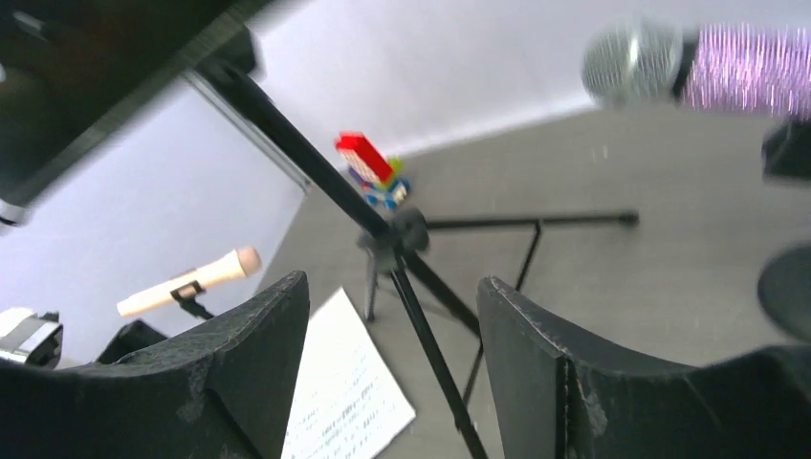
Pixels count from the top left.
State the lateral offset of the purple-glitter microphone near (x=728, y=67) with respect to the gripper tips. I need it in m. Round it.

Maybe 0.18 metres to the right.

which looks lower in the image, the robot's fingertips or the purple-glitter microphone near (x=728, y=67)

In the image, the robot's fingertips appear lower than the purple-glitter microphone near (x=728, y=67).

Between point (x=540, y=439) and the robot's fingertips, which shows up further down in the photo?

In the photo, point (x=540, y=439) appears further down.

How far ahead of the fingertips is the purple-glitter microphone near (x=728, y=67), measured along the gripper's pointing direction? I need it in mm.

Approx. 130 millimetres.

